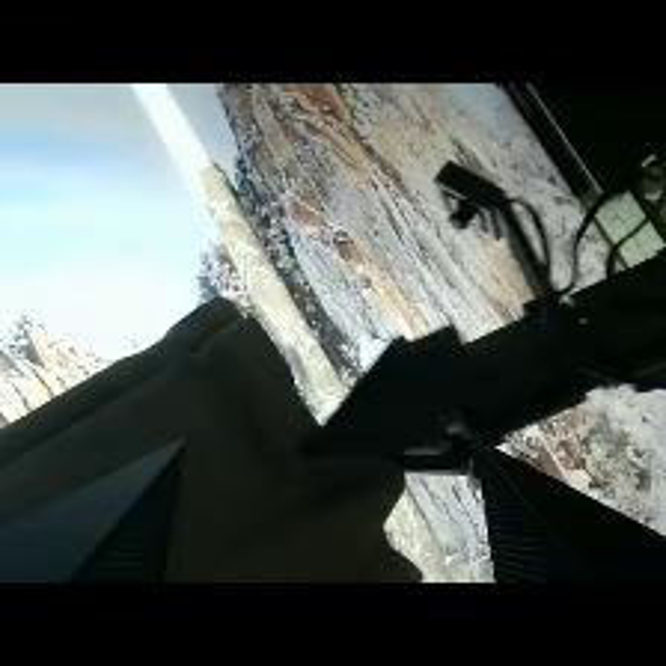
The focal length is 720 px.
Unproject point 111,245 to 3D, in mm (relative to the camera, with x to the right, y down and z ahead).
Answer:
(-117, -58, 418)

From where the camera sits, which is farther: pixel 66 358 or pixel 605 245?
pixel 605 245

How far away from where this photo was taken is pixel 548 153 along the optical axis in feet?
2.46

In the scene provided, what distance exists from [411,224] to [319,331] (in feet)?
0.51

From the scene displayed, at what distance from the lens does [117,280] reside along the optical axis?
0.41m

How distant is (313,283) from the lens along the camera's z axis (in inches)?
19.12

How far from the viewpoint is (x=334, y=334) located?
18.61 inches

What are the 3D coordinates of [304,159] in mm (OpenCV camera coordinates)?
(-4, -142, 545)

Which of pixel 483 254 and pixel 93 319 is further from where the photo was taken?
pixel 483 254

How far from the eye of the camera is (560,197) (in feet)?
2.35

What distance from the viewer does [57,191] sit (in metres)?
0.42

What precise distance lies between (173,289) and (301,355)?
89 mm

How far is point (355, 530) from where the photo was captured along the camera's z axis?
14.84 inches

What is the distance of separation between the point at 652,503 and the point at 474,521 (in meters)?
0.19

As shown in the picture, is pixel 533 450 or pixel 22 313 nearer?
pixel 22 313

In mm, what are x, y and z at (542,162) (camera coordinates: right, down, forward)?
(238, -188, 734)

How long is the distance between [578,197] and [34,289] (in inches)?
22.24

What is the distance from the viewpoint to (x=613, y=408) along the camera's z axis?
0.59m

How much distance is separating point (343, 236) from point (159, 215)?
141 mm

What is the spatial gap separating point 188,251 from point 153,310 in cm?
5.4

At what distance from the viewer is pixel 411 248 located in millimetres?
557
